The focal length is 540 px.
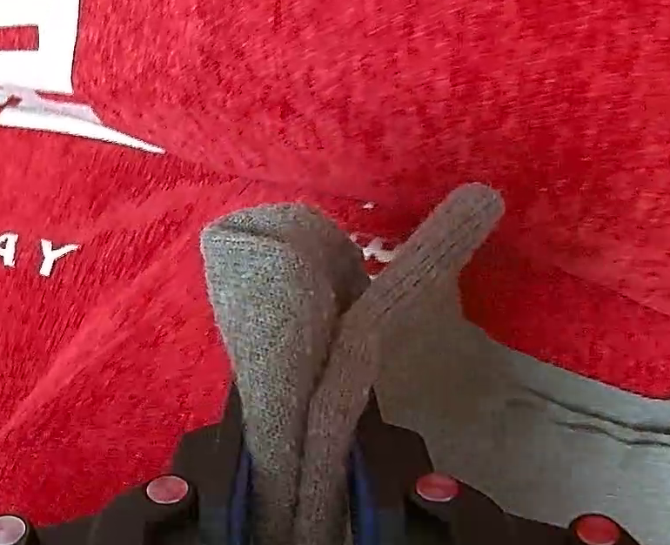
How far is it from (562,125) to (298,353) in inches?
5.05

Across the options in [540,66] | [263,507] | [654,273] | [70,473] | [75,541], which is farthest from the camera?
[70,473]

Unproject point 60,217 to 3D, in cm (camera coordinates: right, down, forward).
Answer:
(-19.2, -3.8, 33.9)

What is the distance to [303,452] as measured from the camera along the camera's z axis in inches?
3.66

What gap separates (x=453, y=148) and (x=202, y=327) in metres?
0.158

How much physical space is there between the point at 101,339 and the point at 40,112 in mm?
231

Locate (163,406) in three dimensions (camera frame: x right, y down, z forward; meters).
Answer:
(-0.084, 0.067, 0.249)

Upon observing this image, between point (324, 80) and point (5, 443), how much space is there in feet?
0.827

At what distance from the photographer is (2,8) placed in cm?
28.8

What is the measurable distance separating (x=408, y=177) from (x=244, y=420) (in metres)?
0.161

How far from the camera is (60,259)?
0.318 metres

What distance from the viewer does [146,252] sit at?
325 mm

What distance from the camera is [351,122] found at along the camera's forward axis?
0.220m

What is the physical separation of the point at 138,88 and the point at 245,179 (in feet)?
0.347

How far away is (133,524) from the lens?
0.067m

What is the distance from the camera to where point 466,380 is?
0.238m

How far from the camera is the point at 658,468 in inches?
7.85

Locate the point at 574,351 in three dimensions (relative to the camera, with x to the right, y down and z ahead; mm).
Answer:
(120, 40, 248)

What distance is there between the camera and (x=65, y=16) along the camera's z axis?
271 millimetres

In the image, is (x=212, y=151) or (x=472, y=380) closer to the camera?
(x=472, y=380)

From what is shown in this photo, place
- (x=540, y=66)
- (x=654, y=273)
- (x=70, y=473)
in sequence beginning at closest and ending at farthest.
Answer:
(x=540, y=66), (x=654, y=273), (x=70, y=473)

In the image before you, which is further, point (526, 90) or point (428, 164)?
point (428, 164)
